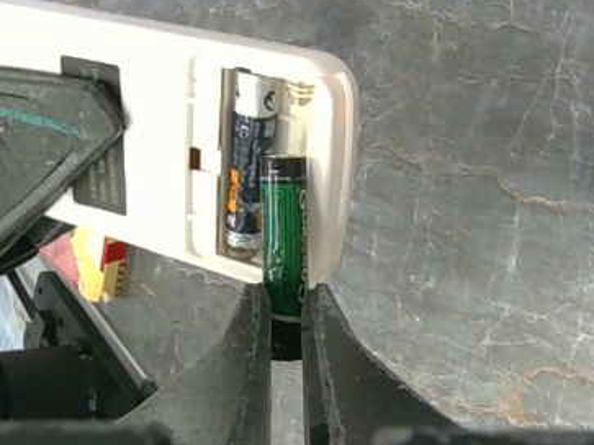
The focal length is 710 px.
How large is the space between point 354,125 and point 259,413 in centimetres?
7.4

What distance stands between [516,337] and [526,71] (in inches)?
3.57

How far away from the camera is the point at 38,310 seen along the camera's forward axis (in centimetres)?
49.8

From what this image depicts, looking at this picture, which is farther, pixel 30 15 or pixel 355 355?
pixel 30 15

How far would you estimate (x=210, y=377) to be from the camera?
0.310 feet

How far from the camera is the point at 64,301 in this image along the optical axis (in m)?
0.472

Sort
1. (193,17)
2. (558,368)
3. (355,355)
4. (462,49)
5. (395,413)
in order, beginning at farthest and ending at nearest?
(193,17)
(462,49)
(558,368)
(355,355)
(395,413)

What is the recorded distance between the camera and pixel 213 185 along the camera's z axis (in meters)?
0.157

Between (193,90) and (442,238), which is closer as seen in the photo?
(193,90)

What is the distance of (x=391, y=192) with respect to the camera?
0.283m

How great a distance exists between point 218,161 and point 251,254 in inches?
0.89

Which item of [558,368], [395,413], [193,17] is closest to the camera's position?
[395,413]

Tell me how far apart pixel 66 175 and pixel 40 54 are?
0.094 ft

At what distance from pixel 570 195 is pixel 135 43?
0.147m

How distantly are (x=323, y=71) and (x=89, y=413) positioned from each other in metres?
0.351

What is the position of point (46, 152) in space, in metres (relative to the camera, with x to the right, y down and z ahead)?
(-0.058, -0.016, 0.163)

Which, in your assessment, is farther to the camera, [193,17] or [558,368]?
[193,17]

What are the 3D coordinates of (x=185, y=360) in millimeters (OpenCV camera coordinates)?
(-61, 76, 389)

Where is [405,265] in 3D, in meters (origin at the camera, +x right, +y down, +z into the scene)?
(0.042, 0.017, 0.277)

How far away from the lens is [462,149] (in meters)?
0.258

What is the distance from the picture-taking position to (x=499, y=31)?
248mm

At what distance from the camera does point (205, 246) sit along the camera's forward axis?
0.165 meters

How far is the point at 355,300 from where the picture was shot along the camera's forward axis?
296mm
